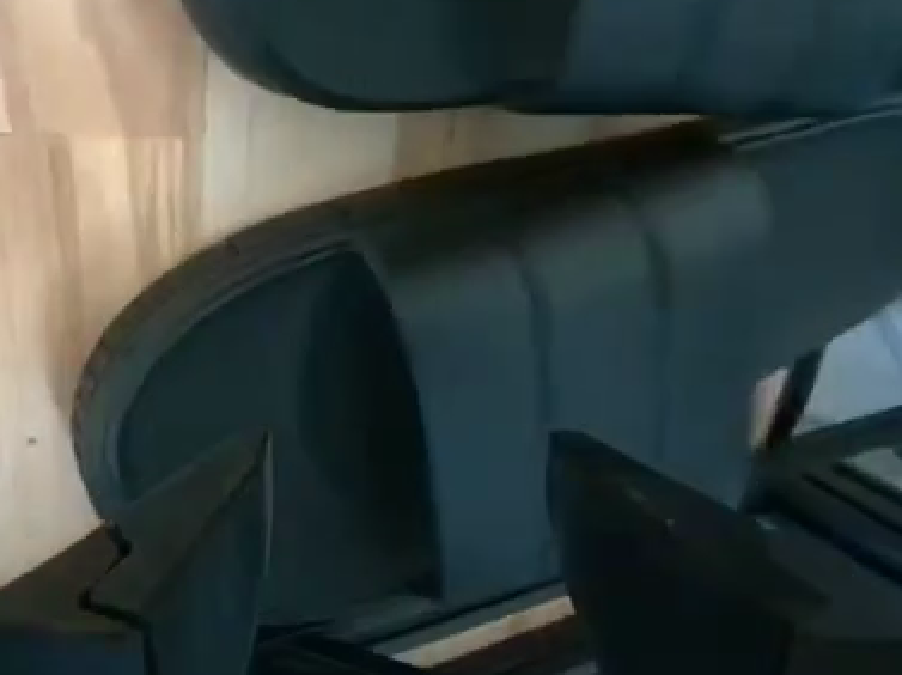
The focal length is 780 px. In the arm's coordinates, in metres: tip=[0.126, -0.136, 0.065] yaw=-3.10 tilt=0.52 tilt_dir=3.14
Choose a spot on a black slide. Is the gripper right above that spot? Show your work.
Black slide: pixel (474, 307)
Spot straight below the gripper: (275, 352)
Gap right in the picture ≈ 0.027 m
Gap up in the picture ≈ 0.012 m
Picture right, in the arm's axes = (cos(yaw), sin(yaw)) = (cos(-3.10), sin(-3.10)) = (-0.999, -0.042)
Picture up, in the arm's axes = (-sin(yaw), cos(yaw)) = (0.042, -0.999)
Move = gap right · picture right + gap up · picture up = 0.027 · (-0.999, -0.042) + 0.012 · (0.042, -0.999) = (-0.026, -0.013) m
Target = tip + move = (0.126, -0.136) + (-0.026, -0.013) = (0.100, -0.149) m
Length of the move = √((-0.026)² + (-0.013)²) = 0.029 m
Lined up (within 0.02 m)? 0.029 ≥ 0.02, so no
